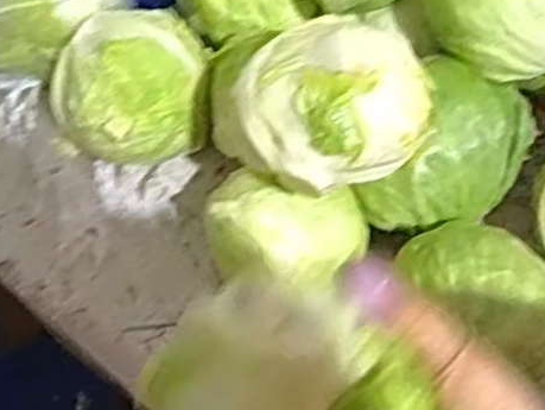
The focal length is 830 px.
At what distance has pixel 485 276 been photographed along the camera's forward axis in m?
0.500

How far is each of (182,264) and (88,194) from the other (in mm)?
90

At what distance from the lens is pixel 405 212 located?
558 mm

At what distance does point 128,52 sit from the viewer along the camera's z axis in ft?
1.849

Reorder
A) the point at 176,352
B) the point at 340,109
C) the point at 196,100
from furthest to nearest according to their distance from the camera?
the point at 196,100 → the point at 340,109 → the point at 176,352

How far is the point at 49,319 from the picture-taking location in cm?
58.4

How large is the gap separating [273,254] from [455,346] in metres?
0.204

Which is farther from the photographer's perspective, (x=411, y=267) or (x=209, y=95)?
(x=209, y=95)

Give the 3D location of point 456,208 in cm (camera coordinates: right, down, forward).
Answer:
(12.5, 0.2, 56.0)

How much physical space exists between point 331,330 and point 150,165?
345 mm

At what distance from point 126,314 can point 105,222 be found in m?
0.072

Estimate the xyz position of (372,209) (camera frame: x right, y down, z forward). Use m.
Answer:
(0.069, 0.003, 0.572)

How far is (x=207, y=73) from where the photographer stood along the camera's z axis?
1.945ft

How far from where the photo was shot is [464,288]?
1.632 feet

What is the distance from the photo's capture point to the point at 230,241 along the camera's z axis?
529mm

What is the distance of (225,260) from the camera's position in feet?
1.772

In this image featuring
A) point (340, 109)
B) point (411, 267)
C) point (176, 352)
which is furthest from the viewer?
point (411, 267)

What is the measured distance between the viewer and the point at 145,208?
62.9cm

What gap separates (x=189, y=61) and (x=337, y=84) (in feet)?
0.500

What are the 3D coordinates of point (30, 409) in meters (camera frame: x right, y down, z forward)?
(-0.349, 0.294, 1.231)

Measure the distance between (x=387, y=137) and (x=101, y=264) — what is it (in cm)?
24.8

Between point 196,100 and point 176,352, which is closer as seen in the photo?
point 176,352

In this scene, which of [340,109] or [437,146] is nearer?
[340,109]
